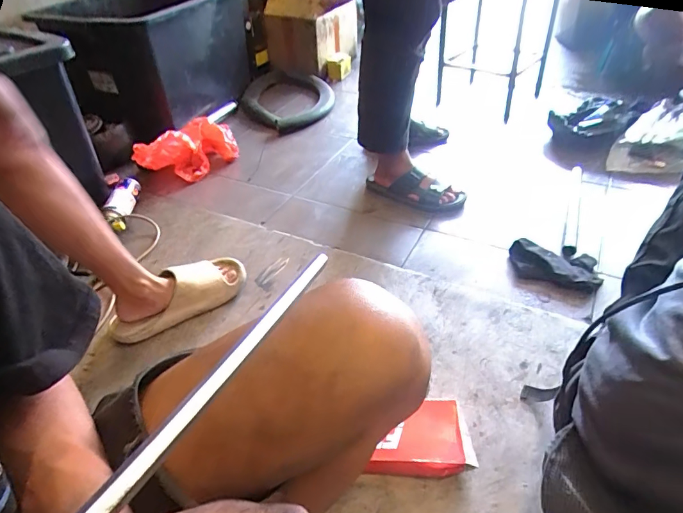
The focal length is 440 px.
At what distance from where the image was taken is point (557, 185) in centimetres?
123.7

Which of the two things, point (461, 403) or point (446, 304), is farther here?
point (446, 304)

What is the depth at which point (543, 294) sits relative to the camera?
90.1 cm

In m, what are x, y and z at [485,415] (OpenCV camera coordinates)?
(0.236, 0.261, 0.716)

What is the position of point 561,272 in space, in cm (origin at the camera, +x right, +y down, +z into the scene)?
(45.7, 3.3, 90.6)

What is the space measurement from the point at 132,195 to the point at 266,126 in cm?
61.3

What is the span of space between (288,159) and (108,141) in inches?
27.05

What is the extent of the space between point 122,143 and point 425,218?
1186 mm

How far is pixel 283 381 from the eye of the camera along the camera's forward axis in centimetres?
28.1

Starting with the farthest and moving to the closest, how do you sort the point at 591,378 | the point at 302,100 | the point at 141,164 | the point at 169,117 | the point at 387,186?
1. the point at 302,100
2. the point at 169,117
3. the point at 141,164
4. the point at 387,186
5. the point at 591,378

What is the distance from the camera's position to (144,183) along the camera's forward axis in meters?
1.474

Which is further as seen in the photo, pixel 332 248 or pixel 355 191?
pixel 355 191

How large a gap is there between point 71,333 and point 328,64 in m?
2.365

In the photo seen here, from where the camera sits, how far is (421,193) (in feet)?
3.794

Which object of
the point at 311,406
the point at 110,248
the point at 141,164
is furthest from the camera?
the point at 141,164

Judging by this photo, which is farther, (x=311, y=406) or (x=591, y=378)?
(x=591, y=378)

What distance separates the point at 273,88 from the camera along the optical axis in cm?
222.8

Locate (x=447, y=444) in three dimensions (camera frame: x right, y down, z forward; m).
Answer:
(0.151, 0.268, 0.621)

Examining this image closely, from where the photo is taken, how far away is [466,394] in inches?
29.20

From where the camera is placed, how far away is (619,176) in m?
1.203

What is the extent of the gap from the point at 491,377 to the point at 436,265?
11.70 inches

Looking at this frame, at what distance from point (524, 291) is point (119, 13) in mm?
1664

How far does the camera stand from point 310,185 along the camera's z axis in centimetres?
129.5
